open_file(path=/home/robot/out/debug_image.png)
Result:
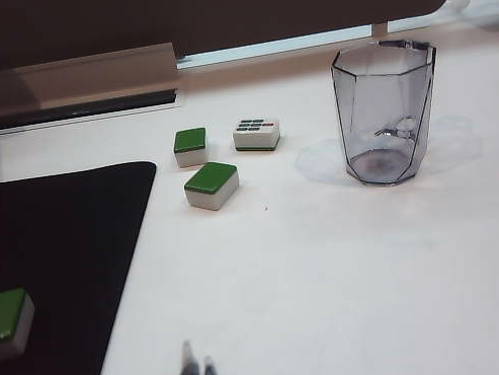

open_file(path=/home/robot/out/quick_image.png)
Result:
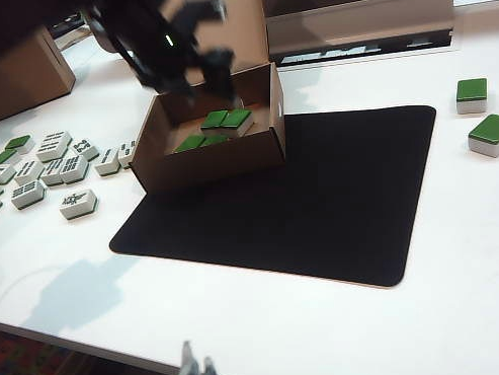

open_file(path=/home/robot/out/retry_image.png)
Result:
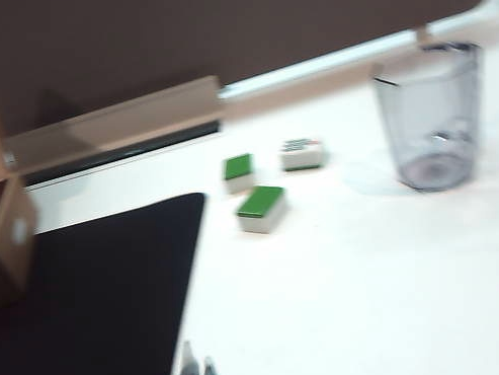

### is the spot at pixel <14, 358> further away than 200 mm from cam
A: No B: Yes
B

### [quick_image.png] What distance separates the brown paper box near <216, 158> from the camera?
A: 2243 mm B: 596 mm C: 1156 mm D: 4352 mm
B

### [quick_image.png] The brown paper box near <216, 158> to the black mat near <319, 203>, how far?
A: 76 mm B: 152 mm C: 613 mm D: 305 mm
B

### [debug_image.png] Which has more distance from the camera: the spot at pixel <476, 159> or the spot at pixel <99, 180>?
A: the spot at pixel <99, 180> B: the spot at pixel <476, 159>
A

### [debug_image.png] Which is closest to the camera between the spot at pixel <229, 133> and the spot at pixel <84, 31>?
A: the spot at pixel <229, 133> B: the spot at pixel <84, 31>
A

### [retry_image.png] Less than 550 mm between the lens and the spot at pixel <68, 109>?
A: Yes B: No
B

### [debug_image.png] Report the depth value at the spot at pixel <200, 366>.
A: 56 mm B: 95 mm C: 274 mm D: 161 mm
C

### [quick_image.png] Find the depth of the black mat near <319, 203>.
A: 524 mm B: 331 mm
A

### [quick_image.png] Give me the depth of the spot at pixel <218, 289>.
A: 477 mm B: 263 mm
A

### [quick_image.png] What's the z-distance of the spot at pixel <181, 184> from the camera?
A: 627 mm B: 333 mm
A

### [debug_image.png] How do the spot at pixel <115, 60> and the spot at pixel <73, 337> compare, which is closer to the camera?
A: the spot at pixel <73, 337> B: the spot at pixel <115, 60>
A

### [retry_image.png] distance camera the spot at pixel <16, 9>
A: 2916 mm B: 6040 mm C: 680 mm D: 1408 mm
C

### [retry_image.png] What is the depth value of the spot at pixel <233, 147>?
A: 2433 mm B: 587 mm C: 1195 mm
B

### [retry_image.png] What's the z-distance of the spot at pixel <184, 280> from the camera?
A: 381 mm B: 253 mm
A

